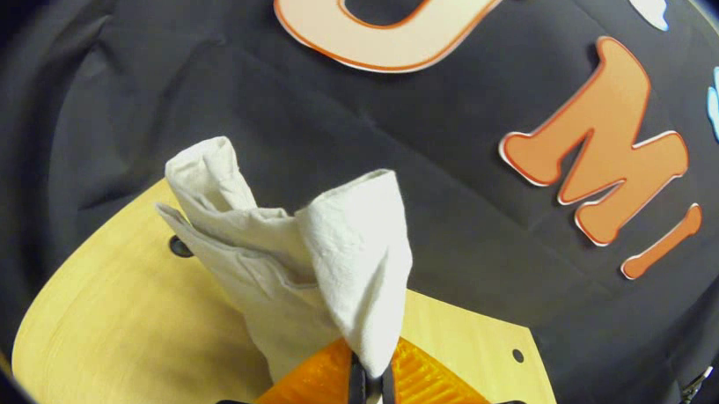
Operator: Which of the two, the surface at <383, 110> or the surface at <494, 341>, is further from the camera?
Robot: surface at <494, 341>
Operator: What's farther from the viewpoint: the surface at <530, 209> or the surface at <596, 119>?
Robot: surface at <530, 209>
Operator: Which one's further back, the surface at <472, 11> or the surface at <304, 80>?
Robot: surface at <304, 80>
